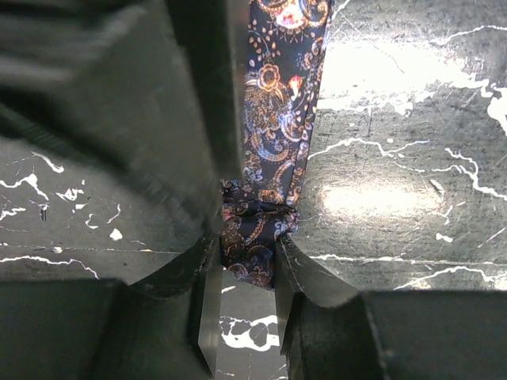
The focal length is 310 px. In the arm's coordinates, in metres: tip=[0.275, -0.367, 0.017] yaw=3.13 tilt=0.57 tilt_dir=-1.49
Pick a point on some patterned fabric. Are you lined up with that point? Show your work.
Patterned fabric: at (286, 28)
Where the gripper would land: (250, 232)
Gap right in the image ≈ 0.013 m
Gap up in the image ≈ 0.087 m
Image right, in the arm's axes = (cos(yaw), sin(yaw)) = (cos(3.13), sin(3.13)) = (-1.000, 0.012)
Image up, in the arm's axes = (-sin(yaw), cos(yaw)) = (-0.012, -1.000)
Move = gap right * image right + gap up * image up = 0.013 * (-1.000, 0.012) + 0.087 * (-0.012, -1.000) = (-0.014, -0.087) m
Target = tip + move = (0.275, -0.367) + (-0.014, -0.087) = (0.261, -0.454) m
Length of the move = sqrt((-0.014)^2 + (-0.087)^2) = 0.088 m
Lined up (within 0.02 m)? 0.088 >= 0.02, so no
